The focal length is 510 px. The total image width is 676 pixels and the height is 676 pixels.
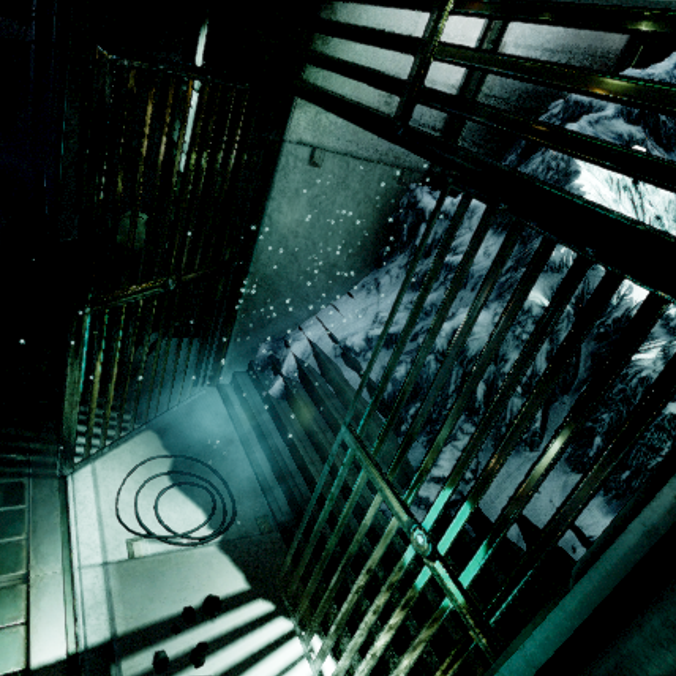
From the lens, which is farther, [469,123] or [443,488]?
[469,123]

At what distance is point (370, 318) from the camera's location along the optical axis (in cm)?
499

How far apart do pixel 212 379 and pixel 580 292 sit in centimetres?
350

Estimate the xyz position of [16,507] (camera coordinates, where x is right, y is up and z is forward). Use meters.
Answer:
(-2.26, -1.19, 3.40)

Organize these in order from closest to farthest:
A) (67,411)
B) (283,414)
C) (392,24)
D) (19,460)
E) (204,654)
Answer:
(204,654), (67,411), (19,460), (392,24), (283,414)

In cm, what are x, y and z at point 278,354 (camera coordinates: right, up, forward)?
(-64, -17, 527)

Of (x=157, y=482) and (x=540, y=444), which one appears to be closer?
(x=540, y=444)

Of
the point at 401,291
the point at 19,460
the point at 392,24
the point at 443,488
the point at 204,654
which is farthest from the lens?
the point at 392,24

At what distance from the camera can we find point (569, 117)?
467 centimetres

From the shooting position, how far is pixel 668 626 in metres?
1.21

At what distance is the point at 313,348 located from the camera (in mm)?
5103

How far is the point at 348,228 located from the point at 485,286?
3.05 metres

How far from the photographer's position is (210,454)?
4.47 meters

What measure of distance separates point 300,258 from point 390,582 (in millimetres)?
3152

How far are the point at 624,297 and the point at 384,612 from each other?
254 centimetres

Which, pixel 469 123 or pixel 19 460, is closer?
pixel 19 460

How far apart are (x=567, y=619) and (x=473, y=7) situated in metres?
2.27

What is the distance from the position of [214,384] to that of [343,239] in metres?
2.03

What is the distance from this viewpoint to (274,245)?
15.4 ft

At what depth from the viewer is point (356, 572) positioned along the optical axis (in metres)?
3.66

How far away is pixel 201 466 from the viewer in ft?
14.1

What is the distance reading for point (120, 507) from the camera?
145 inches

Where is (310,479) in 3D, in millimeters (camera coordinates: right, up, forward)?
(-246, -1173, 4221)
